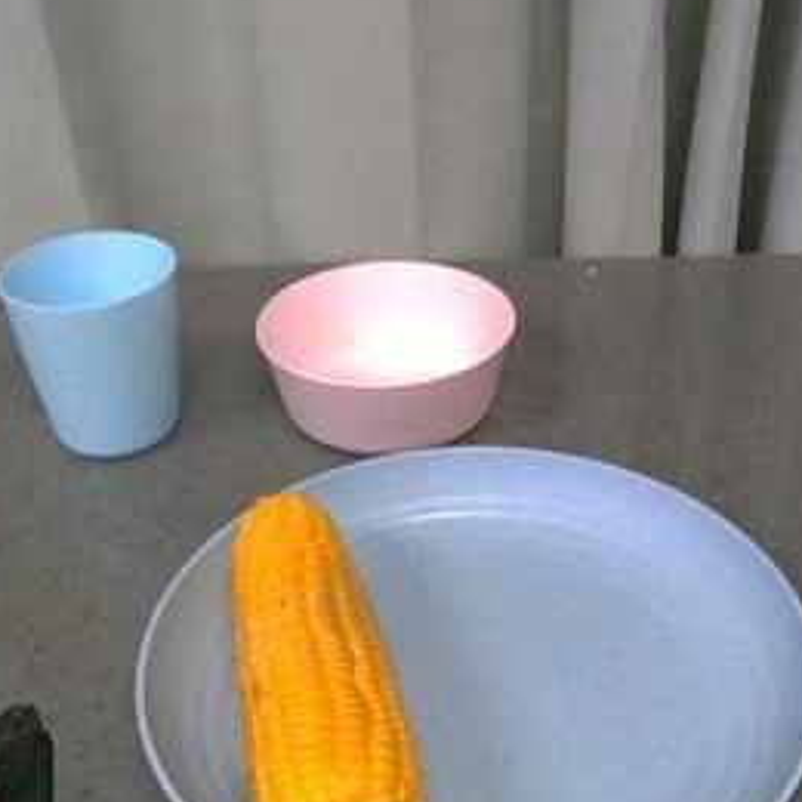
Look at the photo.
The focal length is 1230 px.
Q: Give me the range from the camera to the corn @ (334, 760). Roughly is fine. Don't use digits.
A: Thirty-four centimetres.
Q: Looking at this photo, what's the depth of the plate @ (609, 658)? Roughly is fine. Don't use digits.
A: Forty-three centimetres.
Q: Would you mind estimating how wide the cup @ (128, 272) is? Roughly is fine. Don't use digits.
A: Six centimetres.
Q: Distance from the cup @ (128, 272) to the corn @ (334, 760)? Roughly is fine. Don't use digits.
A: Twenty-nine centimetres.
